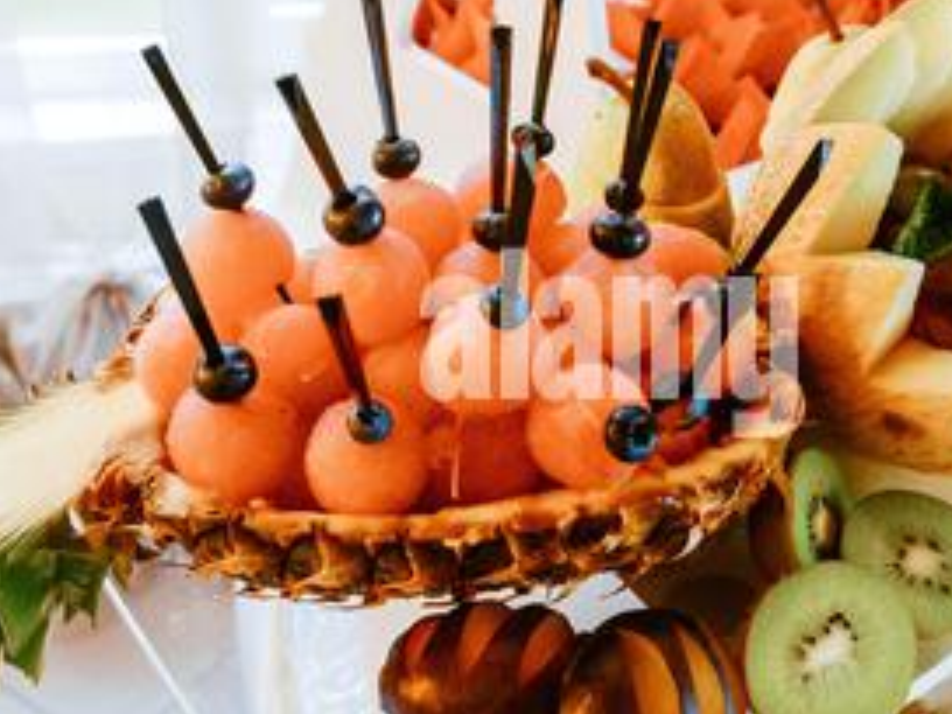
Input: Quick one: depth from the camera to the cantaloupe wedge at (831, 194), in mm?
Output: I'd say 473 mm.
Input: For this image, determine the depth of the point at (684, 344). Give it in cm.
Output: The point at (684, 344) sits about 43 cm away.
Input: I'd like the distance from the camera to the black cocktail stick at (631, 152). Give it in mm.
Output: Around 408 mm.
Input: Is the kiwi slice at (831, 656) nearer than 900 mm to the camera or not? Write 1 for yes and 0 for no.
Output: 1
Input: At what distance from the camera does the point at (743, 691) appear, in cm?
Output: Roughly 46 cm.
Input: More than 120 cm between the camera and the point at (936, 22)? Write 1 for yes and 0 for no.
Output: 0
